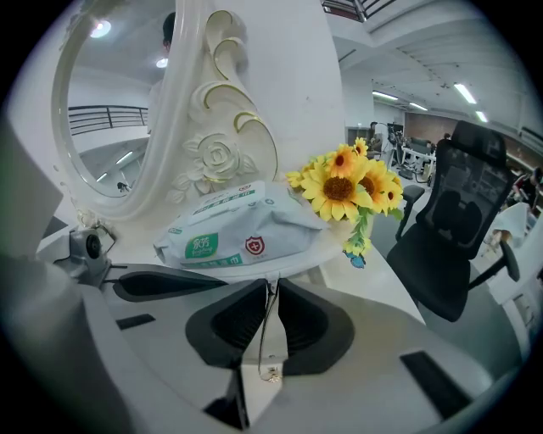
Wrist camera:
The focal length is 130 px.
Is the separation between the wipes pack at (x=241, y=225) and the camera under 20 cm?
yep
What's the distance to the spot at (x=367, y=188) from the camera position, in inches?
6.2
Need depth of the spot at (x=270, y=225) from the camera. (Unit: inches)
4.4
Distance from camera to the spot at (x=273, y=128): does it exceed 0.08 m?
yep
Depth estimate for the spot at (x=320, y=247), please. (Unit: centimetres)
13.0
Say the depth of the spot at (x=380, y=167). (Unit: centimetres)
14.3
